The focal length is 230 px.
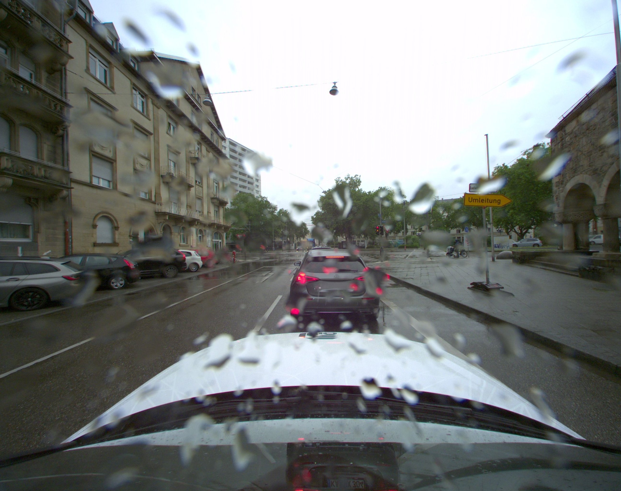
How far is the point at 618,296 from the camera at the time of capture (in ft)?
17.0

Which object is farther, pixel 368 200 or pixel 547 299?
pixel 368 200

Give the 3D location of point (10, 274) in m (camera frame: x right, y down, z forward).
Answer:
(-8.42, 0.83, 6.42)

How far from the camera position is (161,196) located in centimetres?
2153

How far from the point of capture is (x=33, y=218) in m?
11.9

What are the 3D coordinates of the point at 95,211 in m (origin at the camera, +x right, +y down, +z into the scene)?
(-14.15, -2.10, 15.00)

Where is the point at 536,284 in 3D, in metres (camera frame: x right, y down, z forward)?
(6.38, 1.15, 6.70)

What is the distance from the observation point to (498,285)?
22.8ft

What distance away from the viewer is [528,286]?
6.62m

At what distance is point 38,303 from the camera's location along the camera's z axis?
6681 millimetres

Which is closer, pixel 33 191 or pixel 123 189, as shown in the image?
pixel 33 191

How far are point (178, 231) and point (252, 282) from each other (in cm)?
1756

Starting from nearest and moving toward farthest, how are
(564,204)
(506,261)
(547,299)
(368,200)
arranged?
1. (547,299)
2. (564,204)
3. (506,261)
4. (368,200)

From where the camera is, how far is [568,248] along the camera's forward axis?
11.3 meters

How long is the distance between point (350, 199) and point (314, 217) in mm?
11126

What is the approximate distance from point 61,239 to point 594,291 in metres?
22.1

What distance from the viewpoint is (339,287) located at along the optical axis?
14.0 ft

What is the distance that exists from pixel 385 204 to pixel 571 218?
51.3 metres

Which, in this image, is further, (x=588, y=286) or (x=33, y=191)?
(x=33, y=191)

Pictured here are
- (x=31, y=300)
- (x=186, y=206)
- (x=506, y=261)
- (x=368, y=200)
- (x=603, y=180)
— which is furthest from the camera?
(x=368, y=200)

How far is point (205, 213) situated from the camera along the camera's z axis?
30149 millimetres

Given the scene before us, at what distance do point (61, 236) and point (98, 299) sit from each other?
27.7 ft

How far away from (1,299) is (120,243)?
476 inches
